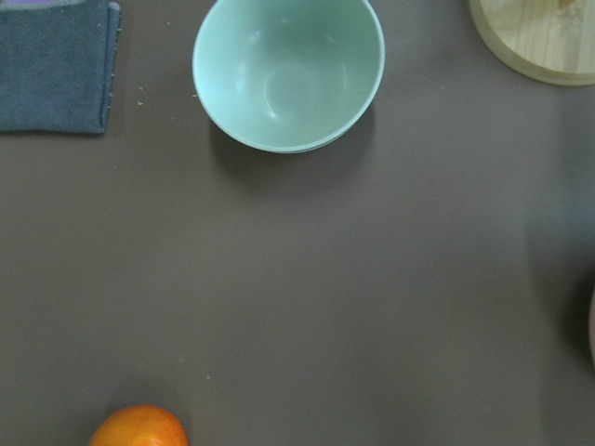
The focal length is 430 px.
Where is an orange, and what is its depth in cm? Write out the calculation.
Pixel: (137, 425)
Opposite edges: (99, 425), (181, 425)
Size in the image = 181 - 99 = 82 px
Actual size ≈ 6.3 cm
Distance from the camera = focal length × actual size / size in the image = 430 × 6.3 / 82 = 33.0 cm
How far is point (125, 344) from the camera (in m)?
0.36
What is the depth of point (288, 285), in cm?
35.0
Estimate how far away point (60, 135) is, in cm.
39.4
